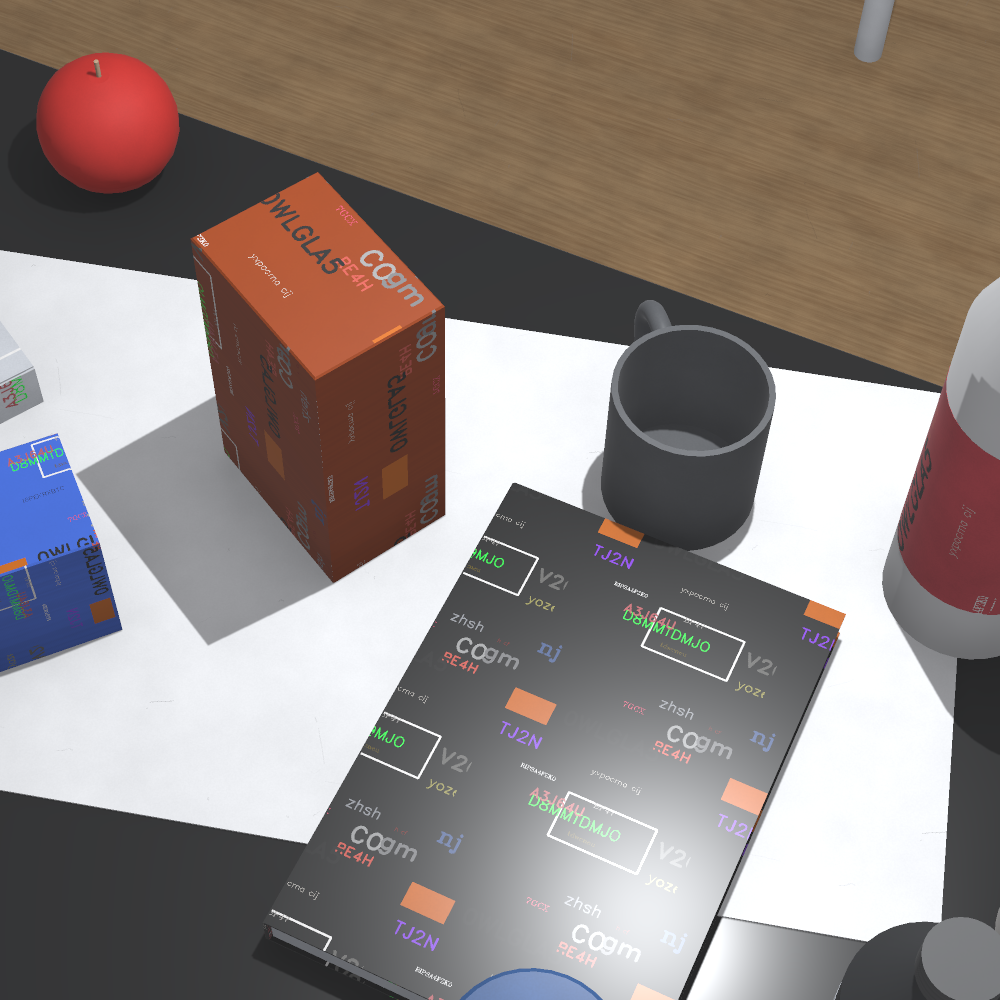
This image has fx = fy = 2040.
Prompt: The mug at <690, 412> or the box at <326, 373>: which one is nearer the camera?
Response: The box

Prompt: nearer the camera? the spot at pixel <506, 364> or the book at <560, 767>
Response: The book at <560, 767>

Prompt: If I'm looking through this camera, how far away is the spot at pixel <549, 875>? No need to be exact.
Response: About 0.85 m

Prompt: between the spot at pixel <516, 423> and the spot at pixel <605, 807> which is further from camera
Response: The spot at pixel <516, 423>

